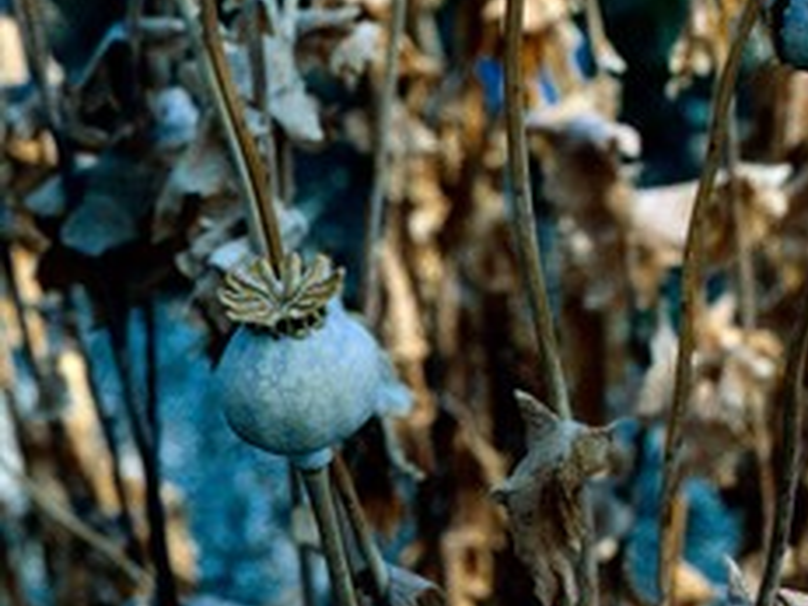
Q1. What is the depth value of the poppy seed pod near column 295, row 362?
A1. about 81.4 centimeters

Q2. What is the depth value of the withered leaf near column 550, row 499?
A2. about 96.0 centimeters

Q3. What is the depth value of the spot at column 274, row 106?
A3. about 112.0 centimeters

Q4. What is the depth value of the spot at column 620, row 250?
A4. about 133.1 centimeters

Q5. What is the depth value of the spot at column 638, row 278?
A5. about 135.0 centimeters

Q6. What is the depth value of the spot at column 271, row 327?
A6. about 81.7 centimeters

